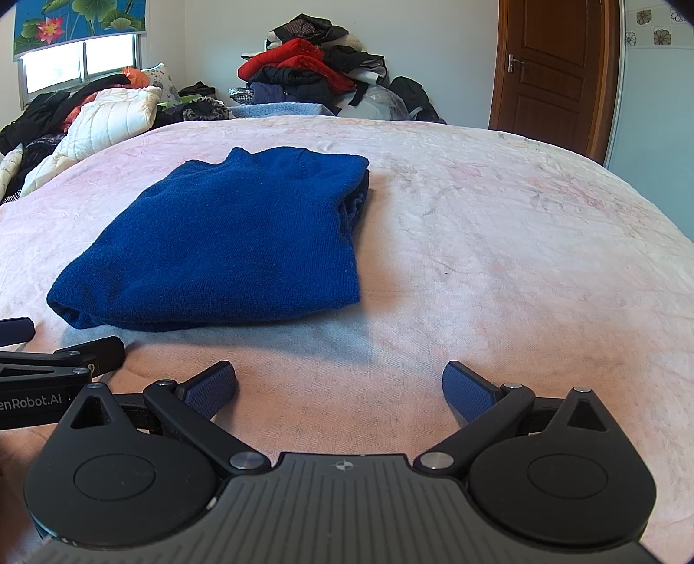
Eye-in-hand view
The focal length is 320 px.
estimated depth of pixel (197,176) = 28.6 cm
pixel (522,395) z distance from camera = 8.0 cm
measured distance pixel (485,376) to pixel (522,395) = 6.3 cm
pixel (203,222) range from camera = 20.0 cm
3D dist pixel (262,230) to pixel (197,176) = 15.9 cm
